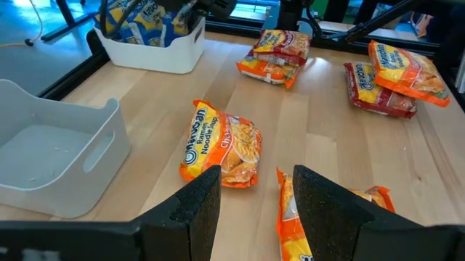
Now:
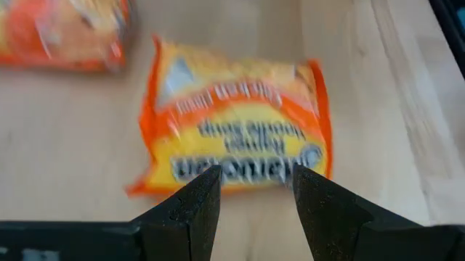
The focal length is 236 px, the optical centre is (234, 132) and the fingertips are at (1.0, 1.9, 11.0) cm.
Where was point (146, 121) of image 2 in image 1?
[279, 227]
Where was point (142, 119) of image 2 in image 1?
[276, 225]
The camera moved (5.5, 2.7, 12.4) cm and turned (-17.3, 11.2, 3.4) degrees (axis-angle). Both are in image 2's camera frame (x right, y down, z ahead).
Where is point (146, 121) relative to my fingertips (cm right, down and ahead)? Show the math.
In image 1: (279, 227)
Lens distortion: small
Without the rotation = (279, 227) rotated by (17.3, -11.2, -3.4) degrees = (234, 149)
Parallax in x = 234 − 146 = 88 px
Pixels from centre = 234 − 234 = 0 px
Depth = (focal length × move right − pixels from centre × move ahead) / parallax = (236 × 5.5 − 0 × 12.4) / 88 = (1298 − 0) / 88 = 1298 / 88 = 14.8 cm
Right of the camera = (x − centre x) × depth / focal length = (146 − 234) × 14.8 / 236 = -5.5 cm
Down from the camera = (y − centre y) × depth / focal length = (121 − 132) × 14.8 / 236 = -0.7 cm
Offset = (right, down, depth) − fingertips = (-5.5, -0.7, 14.8) − (1.0, 1.9, 11.0) = (-6.5, -2.6, 3.8) cm
Is that point where the fingertips would close? no
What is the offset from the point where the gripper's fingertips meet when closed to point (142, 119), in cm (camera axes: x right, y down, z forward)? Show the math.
In image 1: (276, 225)
Lens distortion: small
Without the rotation = (276, 225) rotated by (17.3, -11.2, -3.4) degrees = (231, 147)
Parallax in x = 231 − 142 = 89 px
Pixels from centre = 231 − 234 = -3 px
Depth = (focal length × move right − pixels from centre × move ahead) / parallax = (236 × 5.5 − (-3) × 12.4) / 89 = (1298 − (-37.2)) / 89 = 1335.2 / 89 = 15.0 cm
Right of the camera = (x − centre x) × depth / focal length = (142 − 234) × 15.0 / 236 = -5.8 cm
Down from the camera = (y − centre y) × depth / focal length = (119 − 132) × 15.0 / 236 = -0.8 cm
Offset = (right, down, depth) − fingertips = (-5.8, -0.8, 15.0) − (1.0, 1.9, 11.0) = (-6.8, -2.7, 4.0) cm
Is that point where the fingertips would close? no
